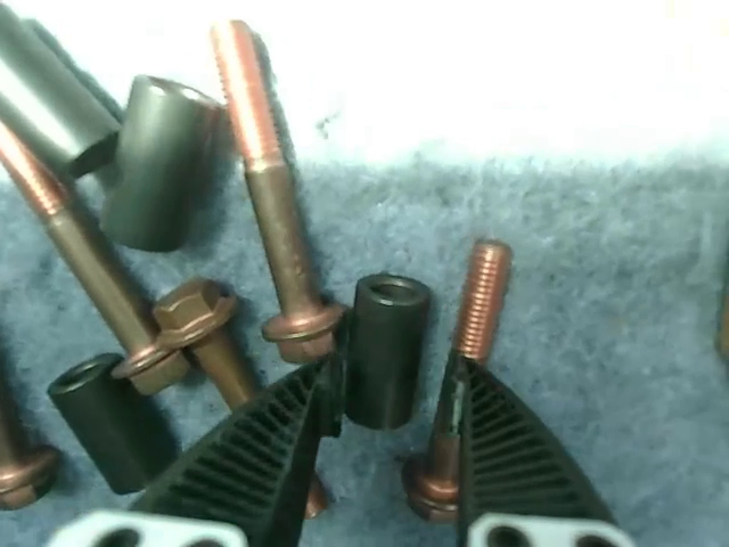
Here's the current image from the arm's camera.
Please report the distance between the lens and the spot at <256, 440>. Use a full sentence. The camera is separated from the spot at <256, 440> by 9.7cm.
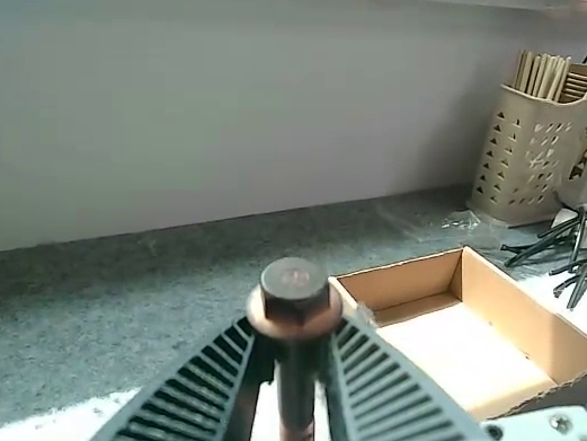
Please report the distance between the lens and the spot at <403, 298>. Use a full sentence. The camera is separated from the spot at <403, 298> by 44.9cm.
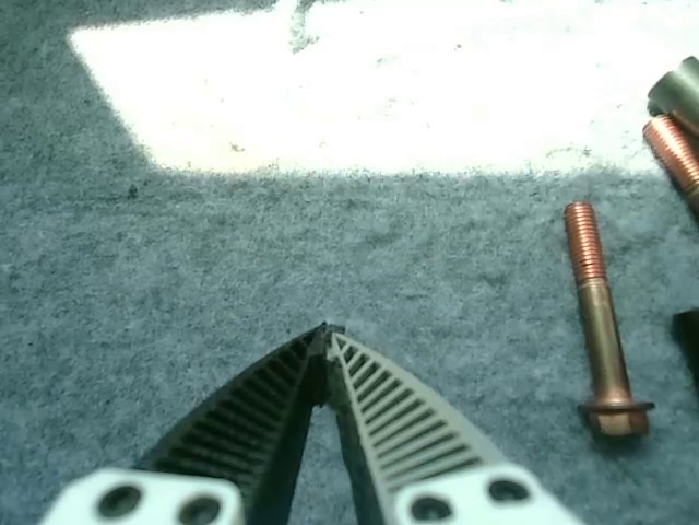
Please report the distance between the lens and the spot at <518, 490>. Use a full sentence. The camera is separated from the spot at <518, 490> by 7.3cm.
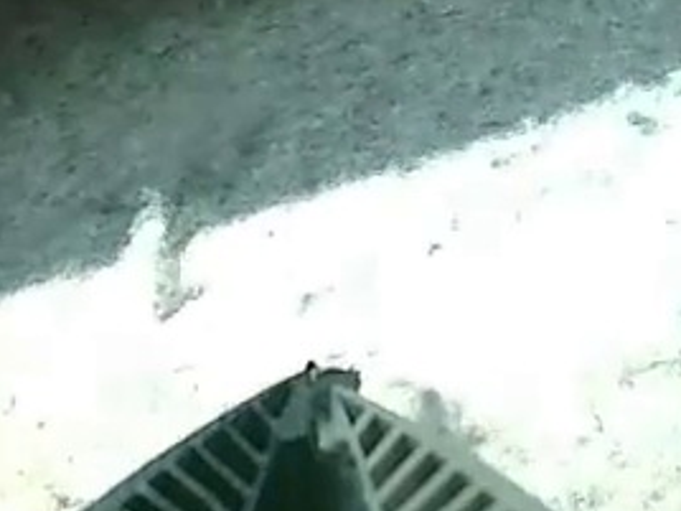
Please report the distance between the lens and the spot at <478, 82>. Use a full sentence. The camera is separated from the spot at <478, 82> by 28.9cm.
